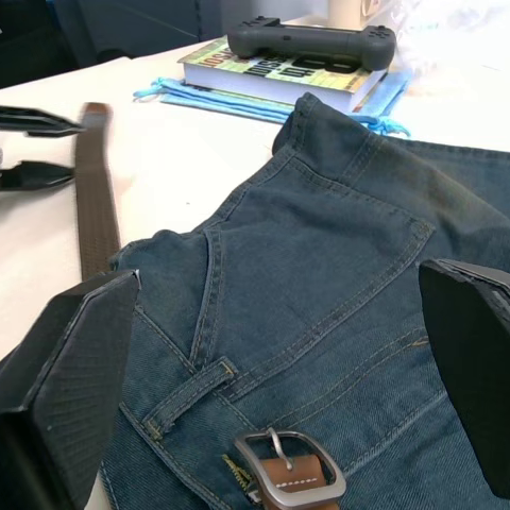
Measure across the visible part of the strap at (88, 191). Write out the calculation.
Physical size: about 3.4 cm
Edges: (76, 192), (111, 190)
Size in pixels = sqrt((111 - 76)^2 + (192 - 190)^2) = 35 px
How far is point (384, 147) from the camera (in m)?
0.341
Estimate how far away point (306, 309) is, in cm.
26.2
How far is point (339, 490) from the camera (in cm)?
16.8
